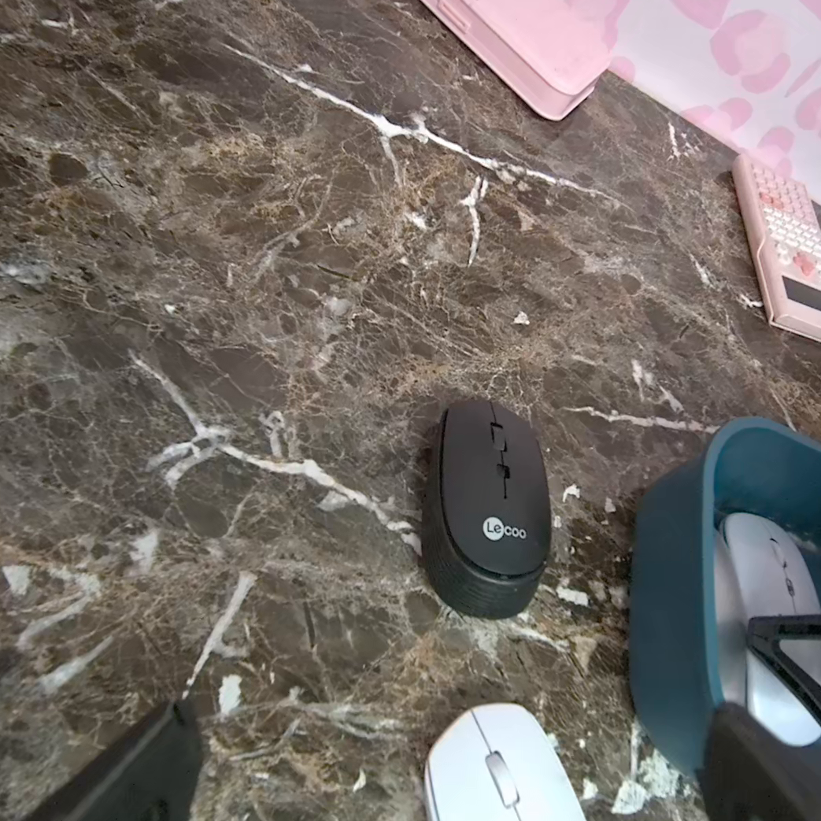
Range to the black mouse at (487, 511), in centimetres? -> 22.8 cm.
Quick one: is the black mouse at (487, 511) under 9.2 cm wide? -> Yes.
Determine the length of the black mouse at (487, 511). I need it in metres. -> 0.094 m.
